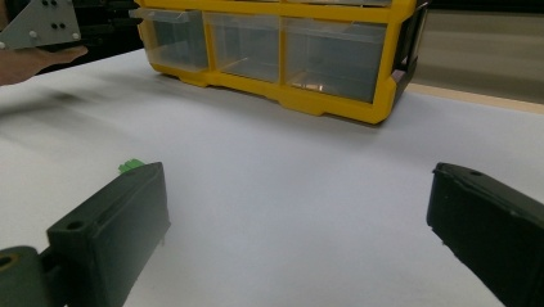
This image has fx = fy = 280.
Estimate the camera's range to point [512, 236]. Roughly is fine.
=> Point [512, 236] sits about 3 in away.
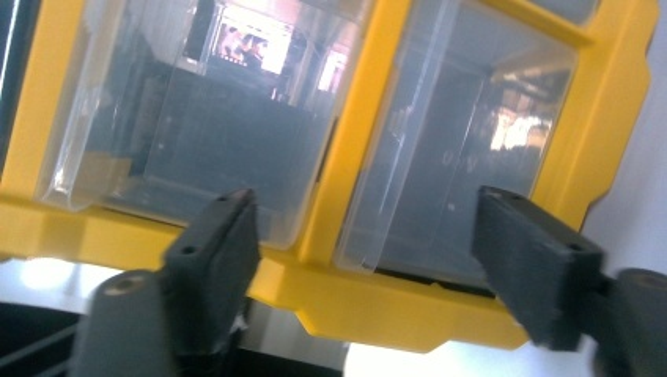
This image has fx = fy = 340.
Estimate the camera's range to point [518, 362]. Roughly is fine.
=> Point [518, 362] sits about 6 in away.
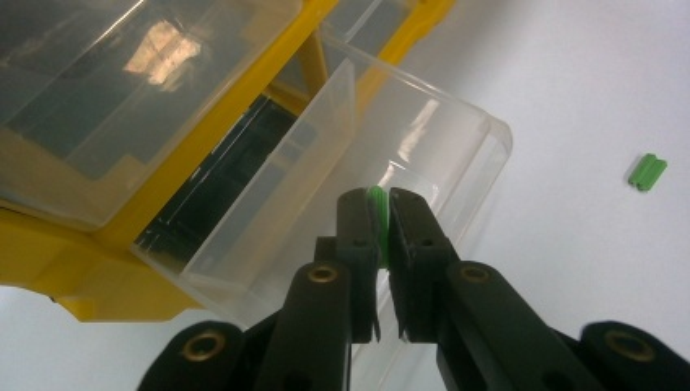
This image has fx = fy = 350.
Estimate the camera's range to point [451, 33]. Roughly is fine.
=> Point [451, 33] sits about 11 in away.
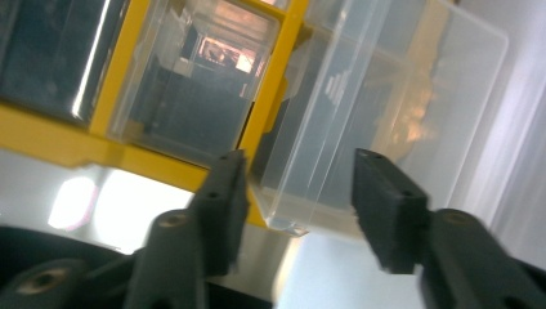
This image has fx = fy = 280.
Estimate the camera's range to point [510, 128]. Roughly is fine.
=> Point [510, 128] sits about 5 in away.
